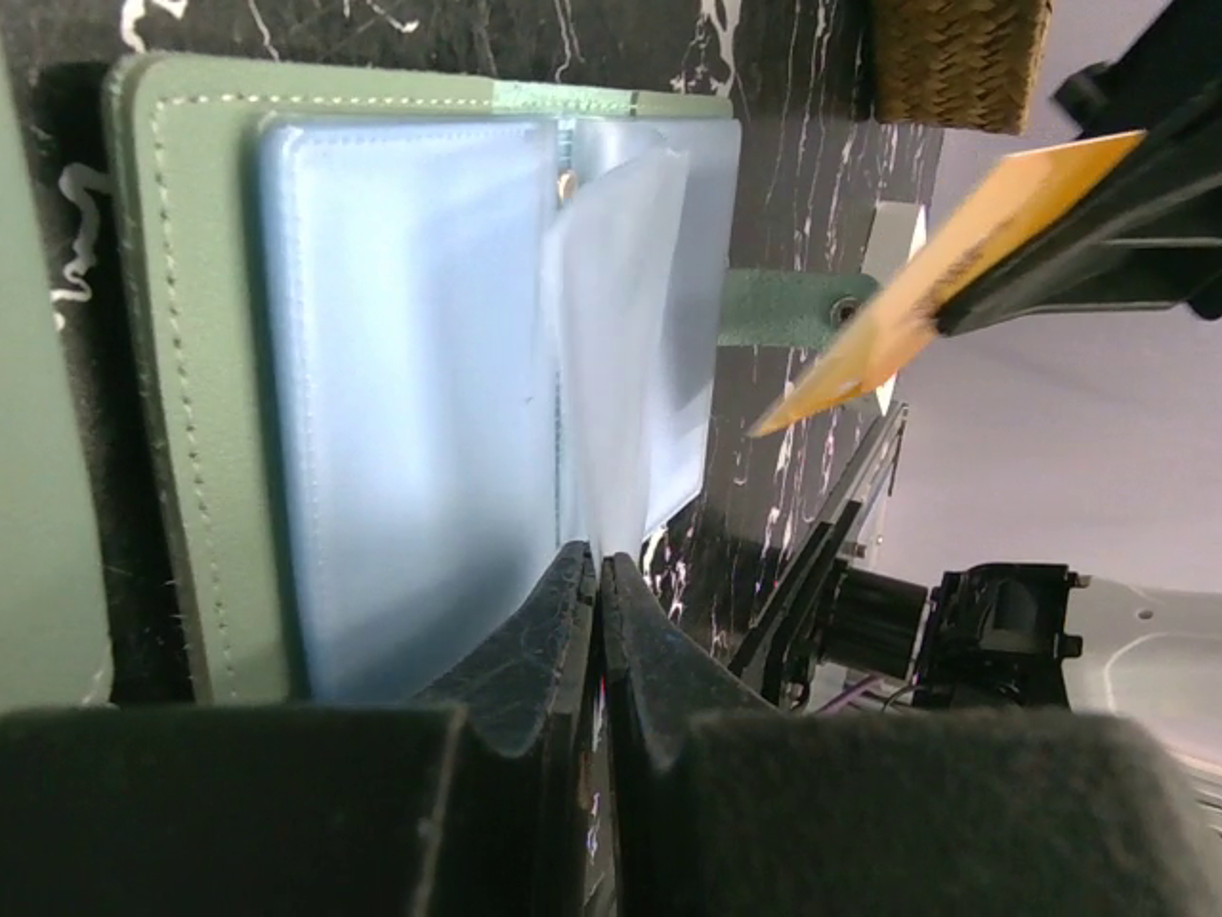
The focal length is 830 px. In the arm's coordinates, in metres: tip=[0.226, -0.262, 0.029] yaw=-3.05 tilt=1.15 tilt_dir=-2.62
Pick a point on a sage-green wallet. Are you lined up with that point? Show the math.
Sage-green wallet: at (188, 104)
Going straight down, the gripper lands at: (544, 550)
Offset right in the picture ≈ -0.057 m
Offset up in the picture ≈ 0.080 m
Picture right, in the arm's axes = (cos(yaw), sin(yaw)) = (cos(-3.05), sin(-3.05)) = (-0.996, -0.091)
Picture up, in the arm's axes = (-sin(yaw), cos(yaw)) = (0.091, -0.996)
Move = offset right × picture right + offset up × picture up = -0.057 × (-0.996, -0.091) + 0.080 × (0.091, -0.996) = (0.064, -0.074) m
New position = tip + move = (0.226, -0.262) + (0.064, -0.074) = (0.290, -0.336) m
Distance to move = √(0.064² + (-0.074)²) = 0.098 m
Lined up (within 0.02 m)? 0.098 ≥ 0.02, so no
